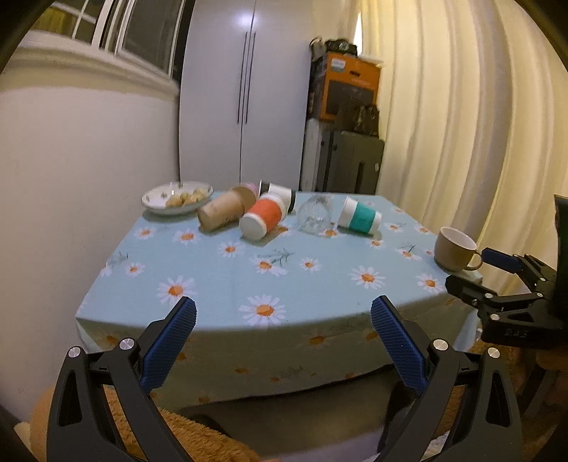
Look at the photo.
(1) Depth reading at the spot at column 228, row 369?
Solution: approx. 11.0 in
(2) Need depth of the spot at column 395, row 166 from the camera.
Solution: approx. 50.2 in
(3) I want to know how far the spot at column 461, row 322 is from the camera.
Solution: approx. 14.9 in
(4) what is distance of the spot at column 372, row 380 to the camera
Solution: approx. 22.4 in
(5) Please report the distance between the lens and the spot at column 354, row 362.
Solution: approx. 14.1 in
